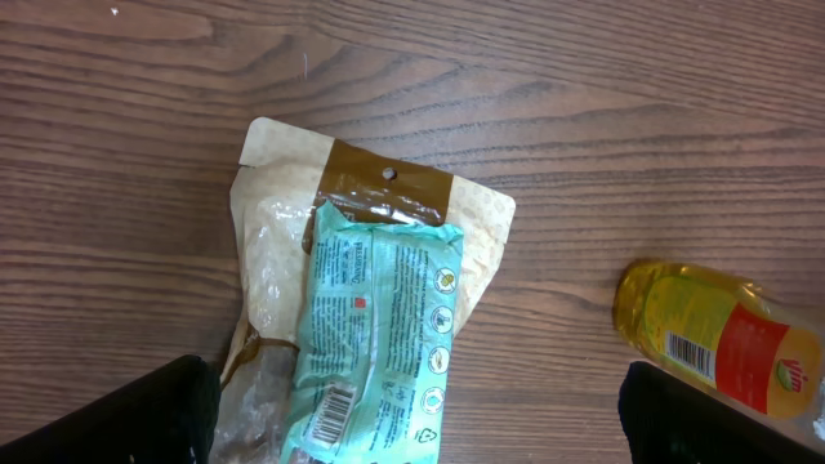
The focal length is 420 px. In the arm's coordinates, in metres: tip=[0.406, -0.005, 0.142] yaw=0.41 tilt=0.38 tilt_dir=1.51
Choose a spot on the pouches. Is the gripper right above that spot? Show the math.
Pouches: at (374, 321)
Going straight down, the gripper lands at: (372, 276)
Offset right in the image ≈ 0.001 m
Offset up in the image ≈ -0.021 m
Image right, in the arm's axes = (cos(yaw), sin(yaw)) = (cos(0.41), sin(0.41)) = (0.917, 0.399)
Image up, in the arm's axes = (-sin(yaw), cos(yaw)) = (-0.399, 0.917)
Move = offset right * image right + offset up * image up = 0.001 * (0.917, 0.399) + (-0.021) * (-0.399, 0.917) = (0.009, -0.019) m
Goal = tip + move = (0.406, -0.005) + (0.009, -0.019) = (0.415, -0.024) m
Distance to move = sqrt(0.009^2 + (-0.019)^2) = 0.021 m
Lined up (within 0.02 m)? 0.021 >= 0.02, so no
